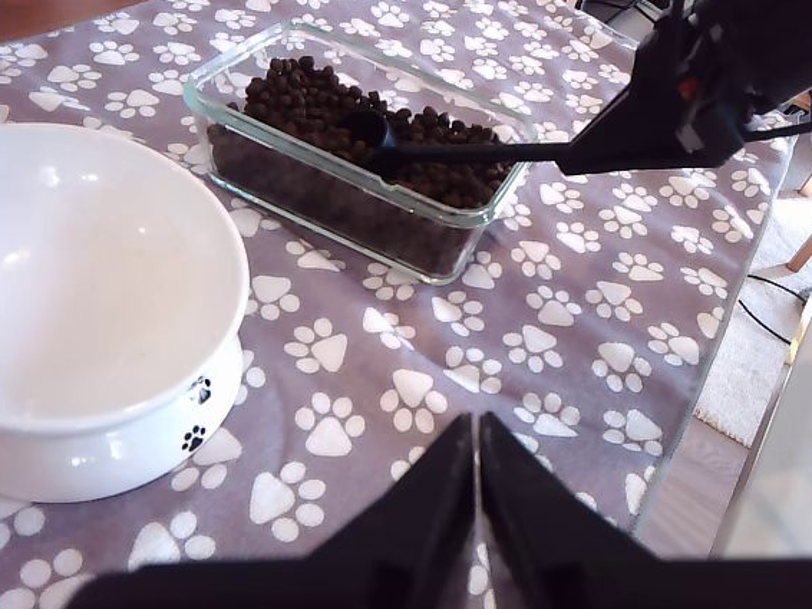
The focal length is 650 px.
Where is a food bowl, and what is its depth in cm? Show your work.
Position in the image: (119, 269)
Edges: (115, 493), (117, 136)
Apparent span = sqrt((117 - 115)^2 + (493 - 136)^2) = 357 px
True span ≈ 14.6 cm
Depth = focal length * true span / apparent span = 650 * 14.6 / 357 = 26.6 cm
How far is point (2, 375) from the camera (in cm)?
23.2
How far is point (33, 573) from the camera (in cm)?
23.1
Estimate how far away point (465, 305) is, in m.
0.366
